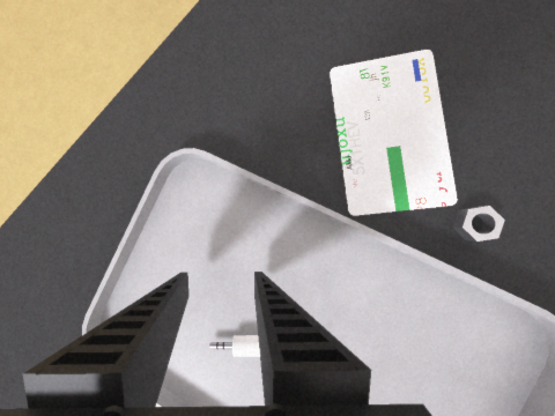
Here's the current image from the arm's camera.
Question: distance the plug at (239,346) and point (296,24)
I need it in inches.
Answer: Somewhere around 7.4 in.

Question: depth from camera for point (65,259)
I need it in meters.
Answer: Its depth is about 0.158 m.

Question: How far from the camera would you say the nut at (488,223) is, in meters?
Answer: Looks like 0.149 m.

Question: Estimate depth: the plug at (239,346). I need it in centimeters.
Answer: Looks like 13.9 cm.

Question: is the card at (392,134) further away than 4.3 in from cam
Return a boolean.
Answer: true

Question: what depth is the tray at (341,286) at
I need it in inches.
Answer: Roughly 5.9 in from the viewpoint.

